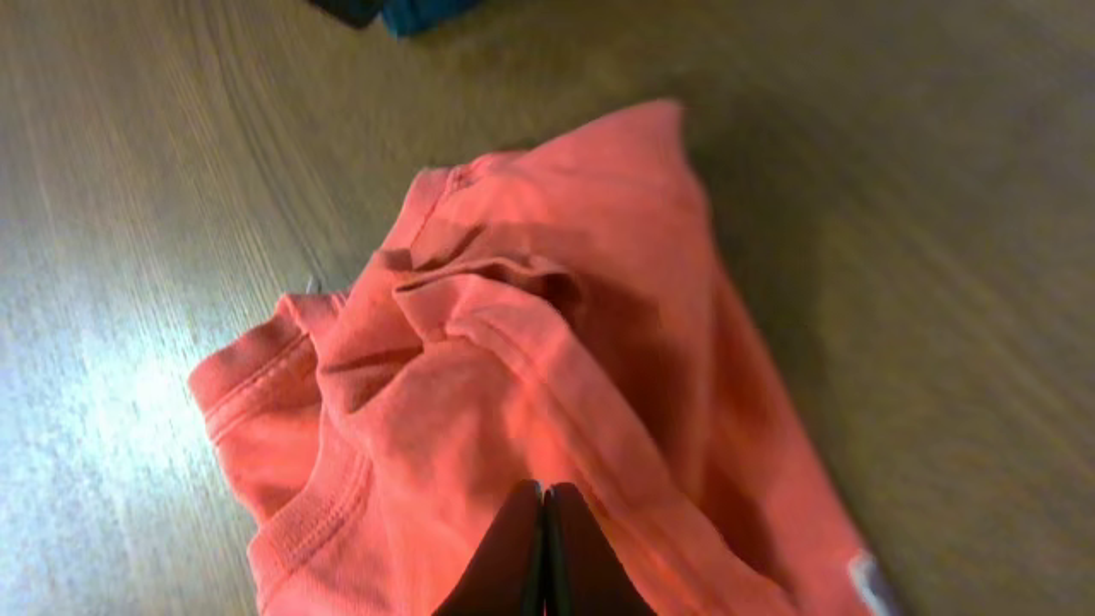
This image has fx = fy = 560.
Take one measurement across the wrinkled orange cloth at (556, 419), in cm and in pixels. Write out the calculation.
Actual span ≈ 17.2 cm
Opposite edges: (254, 514), (765, 354)
Span in pixels = sqrt((765 - 254)^2 + (514 - 354)^2) = 535 px
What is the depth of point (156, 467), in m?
0.214
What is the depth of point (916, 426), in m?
0.159
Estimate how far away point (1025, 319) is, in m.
0.161
